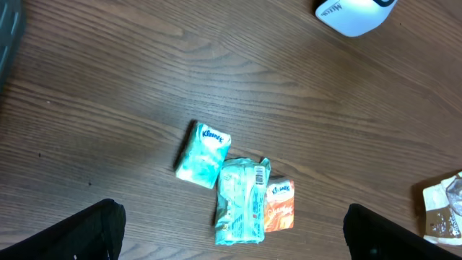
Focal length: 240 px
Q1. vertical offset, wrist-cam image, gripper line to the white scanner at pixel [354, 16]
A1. Up 7.1cm

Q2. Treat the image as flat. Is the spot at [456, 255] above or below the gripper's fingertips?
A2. Below

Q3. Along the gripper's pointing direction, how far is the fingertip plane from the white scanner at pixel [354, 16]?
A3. Roughly 29.8cm

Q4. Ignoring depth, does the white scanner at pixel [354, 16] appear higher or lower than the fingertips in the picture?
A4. Higher

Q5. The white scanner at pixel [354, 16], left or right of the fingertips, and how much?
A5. Right 17.4cm

